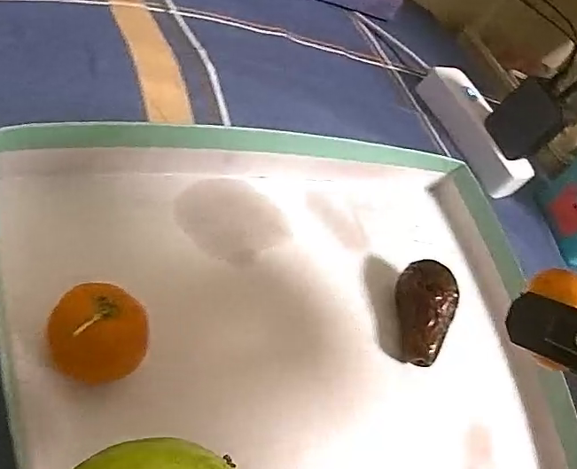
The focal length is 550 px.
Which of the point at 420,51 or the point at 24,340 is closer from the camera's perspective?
the point at 24,340

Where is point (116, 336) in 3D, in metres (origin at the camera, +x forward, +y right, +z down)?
(0.169, -0.056, 0.033)

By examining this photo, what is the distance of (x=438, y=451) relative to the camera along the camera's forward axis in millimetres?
249

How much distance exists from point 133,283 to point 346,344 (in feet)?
0.341

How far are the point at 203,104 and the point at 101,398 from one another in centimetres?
17.7

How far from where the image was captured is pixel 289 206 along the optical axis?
0.287 m

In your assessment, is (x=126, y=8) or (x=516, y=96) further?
(x=516, y=96)

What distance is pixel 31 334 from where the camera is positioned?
181mm

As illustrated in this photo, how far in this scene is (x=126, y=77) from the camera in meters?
0.281

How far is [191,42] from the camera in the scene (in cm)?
33.0

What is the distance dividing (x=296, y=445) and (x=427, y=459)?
3.00 inches

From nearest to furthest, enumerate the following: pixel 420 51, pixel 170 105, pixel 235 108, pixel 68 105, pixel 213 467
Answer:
1. pixel 213 467
2. pixel 68 105
3. pixel 170 105
4. pixel 235 108
5. pixel 420 51

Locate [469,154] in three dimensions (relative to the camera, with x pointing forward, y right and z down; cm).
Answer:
(43.6, 15.3, -7.0)

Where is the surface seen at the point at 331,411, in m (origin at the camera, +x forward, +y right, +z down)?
(0.229, 0.021, 0.076)

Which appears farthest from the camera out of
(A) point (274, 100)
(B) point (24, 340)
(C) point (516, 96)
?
(C) point (516, 96)

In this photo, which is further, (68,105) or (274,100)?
(274,100)

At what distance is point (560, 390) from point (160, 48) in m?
0.311

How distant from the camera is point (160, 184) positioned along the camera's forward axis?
9.91 inches

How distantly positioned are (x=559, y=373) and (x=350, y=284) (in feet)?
0.482

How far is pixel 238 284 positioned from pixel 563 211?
1.119ft

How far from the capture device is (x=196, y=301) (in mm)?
226

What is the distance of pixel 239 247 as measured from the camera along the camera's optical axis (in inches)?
9.99

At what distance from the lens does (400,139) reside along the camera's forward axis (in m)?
0.390
